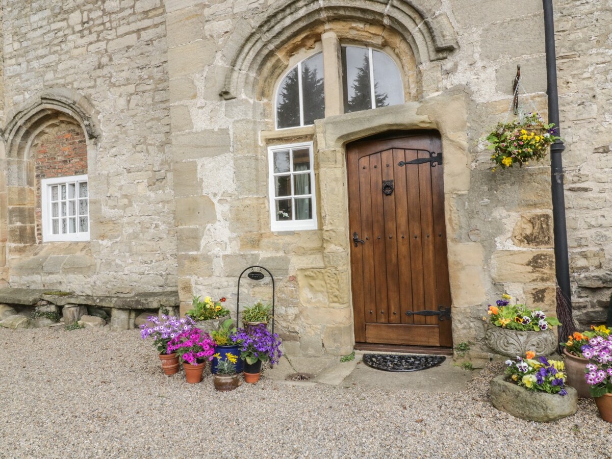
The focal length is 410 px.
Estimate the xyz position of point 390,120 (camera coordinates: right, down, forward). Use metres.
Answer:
(0.82, -1.06, 3.98)

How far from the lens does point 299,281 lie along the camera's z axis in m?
4.39

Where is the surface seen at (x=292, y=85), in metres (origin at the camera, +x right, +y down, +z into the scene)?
(-0.15, -1.68, 4.79)

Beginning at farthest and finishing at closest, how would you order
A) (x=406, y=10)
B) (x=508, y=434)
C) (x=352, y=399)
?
(x=406, y=10) → (x=352, y=399) → (x=508, y=434)

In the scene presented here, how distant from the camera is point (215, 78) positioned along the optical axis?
462 cm

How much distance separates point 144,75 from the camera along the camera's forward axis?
6164 millimetres

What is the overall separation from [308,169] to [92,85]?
4215 millimetres

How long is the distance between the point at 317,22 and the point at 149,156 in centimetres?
318

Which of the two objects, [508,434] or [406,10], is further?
[406,10]

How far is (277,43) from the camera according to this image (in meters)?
4.56

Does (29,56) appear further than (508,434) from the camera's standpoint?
Yes

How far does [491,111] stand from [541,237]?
1.20 meters

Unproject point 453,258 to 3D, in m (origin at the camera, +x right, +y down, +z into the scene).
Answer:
(1.36, 0.27, 3.80)

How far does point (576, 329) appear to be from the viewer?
13.0ft

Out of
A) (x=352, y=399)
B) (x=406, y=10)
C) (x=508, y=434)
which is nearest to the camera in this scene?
(x=508, y=434)

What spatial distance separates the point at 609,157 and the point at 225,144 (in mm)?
3960

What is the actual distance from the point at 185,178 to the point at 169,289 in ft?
6.60

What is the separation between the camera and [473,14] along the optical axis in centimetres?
373

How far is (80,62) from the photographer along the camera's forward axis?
662cm

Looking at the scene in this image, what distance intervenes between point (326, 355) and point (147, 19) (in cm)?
551

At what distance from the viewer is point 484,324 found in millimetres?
3707

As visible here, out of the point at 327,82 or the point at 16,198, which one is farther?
the point at 16,198

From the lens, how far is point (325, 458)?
249 centimetres
